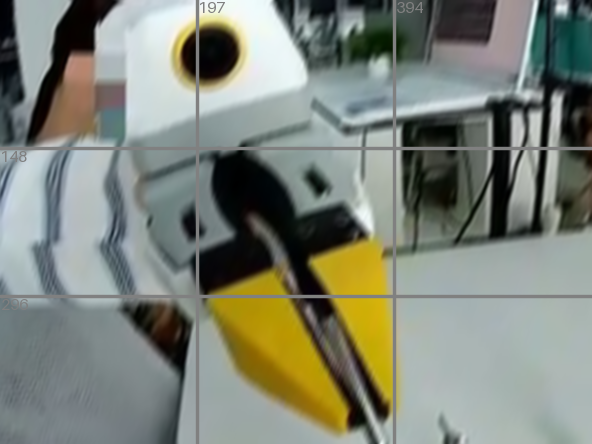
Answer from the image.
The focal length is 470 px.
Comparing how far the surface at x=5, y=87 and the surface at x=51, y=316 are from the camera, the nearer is the surface at x=51, y=316.
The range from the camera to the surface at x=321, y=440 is 31 centimetres.
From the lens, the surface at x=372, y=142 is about 198 centimetres away.
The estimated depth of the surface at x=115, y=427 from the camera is 31 centimetres.
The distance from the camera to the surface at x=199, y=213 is 16 centimetres.
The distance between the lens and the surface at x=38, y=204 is 26 centimetres.
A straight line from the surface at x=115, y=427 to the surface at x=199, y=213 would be 24 centimetres long.
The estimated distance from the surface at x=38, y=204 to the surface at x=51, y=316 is 11 centimetres.
